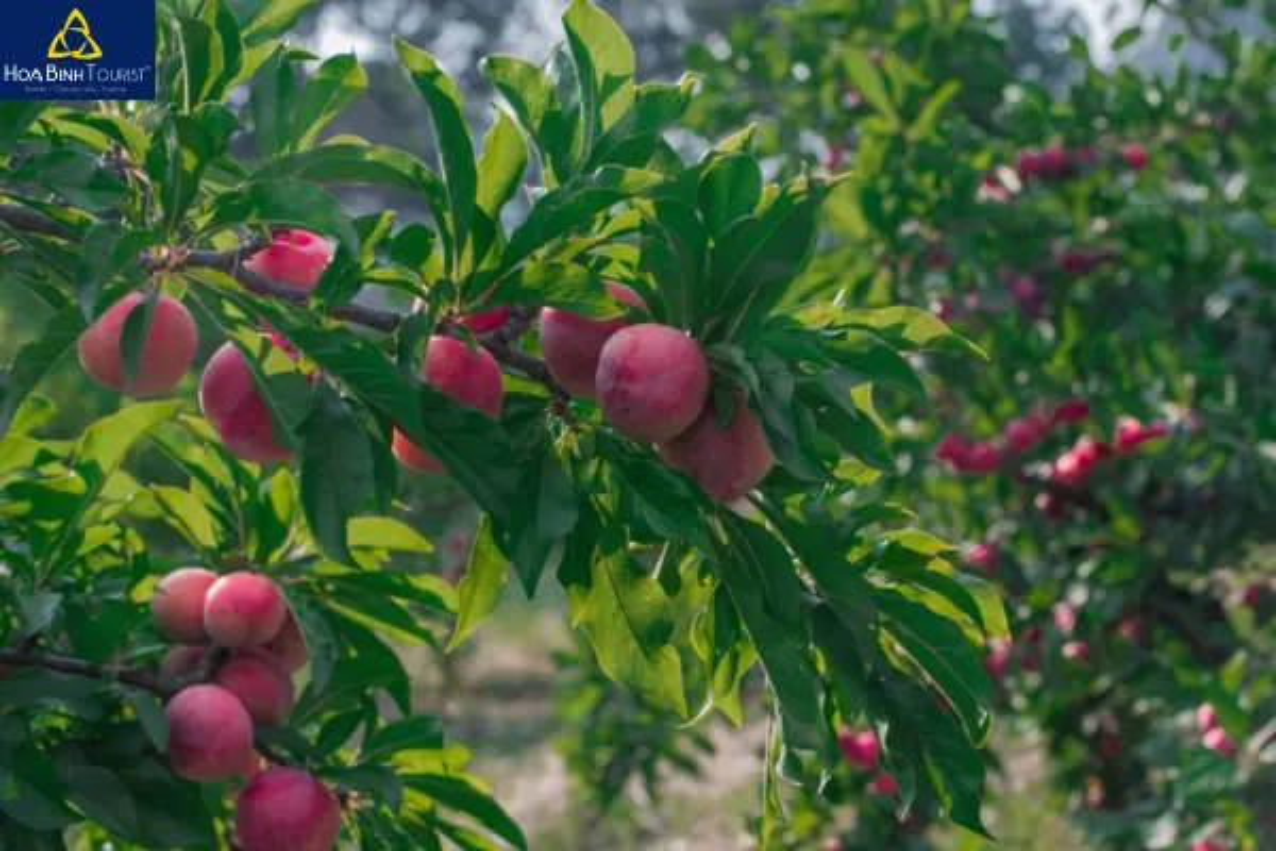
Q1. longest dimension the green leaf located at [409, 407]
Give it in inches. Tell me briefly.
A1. Estimated 5.2 in.

